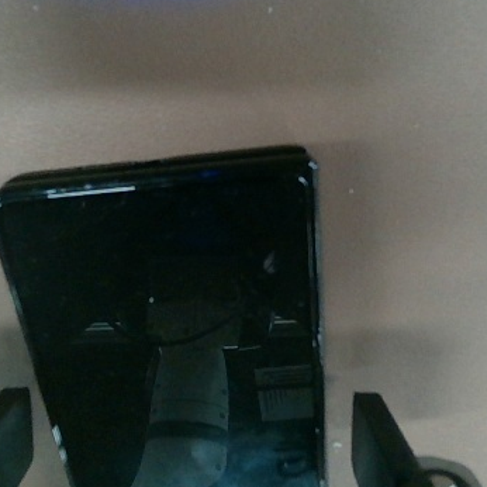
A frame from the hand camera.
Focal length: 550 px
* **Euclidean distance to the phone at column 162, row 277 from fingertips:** 6 centimetres
